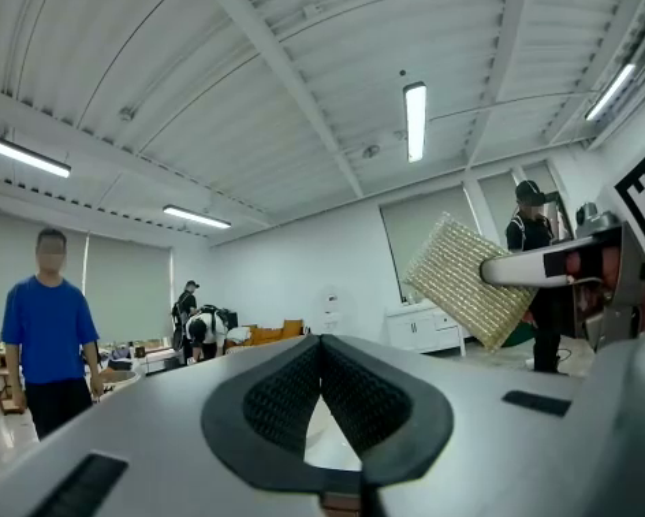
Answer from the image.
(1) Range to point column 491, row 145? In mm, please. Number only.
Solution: 2548
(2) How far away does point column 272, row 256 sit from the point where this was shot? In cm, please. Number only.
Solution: 420.9
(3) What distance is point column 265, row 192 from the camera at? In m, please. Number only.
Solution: 3.085
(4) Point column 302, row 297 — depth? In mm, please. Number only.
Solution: 3907
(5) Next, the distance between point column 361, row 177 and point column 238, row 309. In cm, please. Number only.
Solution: 374.7
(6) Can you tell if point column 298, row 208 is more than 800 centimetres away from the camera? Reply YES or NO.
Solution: NO
